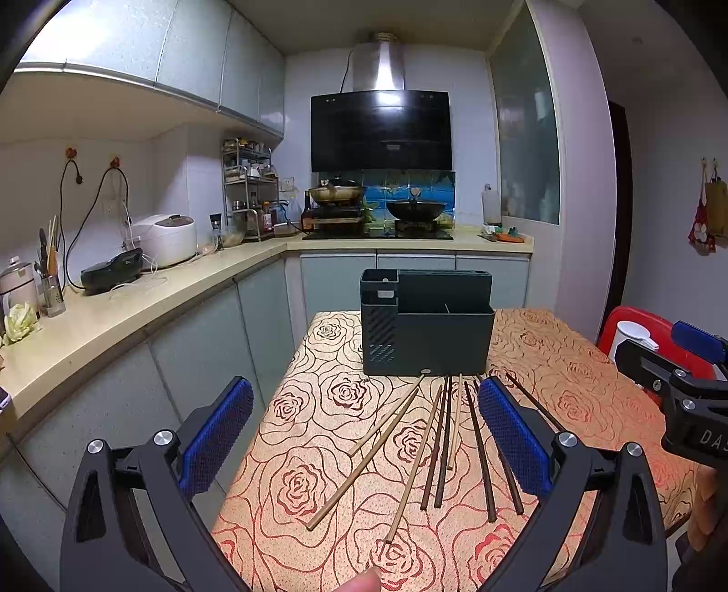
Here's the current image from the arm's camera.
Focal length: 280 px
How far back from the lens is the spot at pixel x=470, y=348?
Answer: 0.425 meters
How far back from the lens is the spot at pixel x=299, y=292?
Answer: 1.383 meters
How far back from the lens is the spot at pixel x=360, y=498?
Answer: 0.241 meters
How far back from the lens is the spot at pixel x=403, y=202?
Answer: 1.330 meters
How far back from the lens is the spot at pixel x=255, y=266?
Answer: 1.047 meters
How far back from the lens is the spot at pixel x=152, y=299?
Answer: 0.545 meters
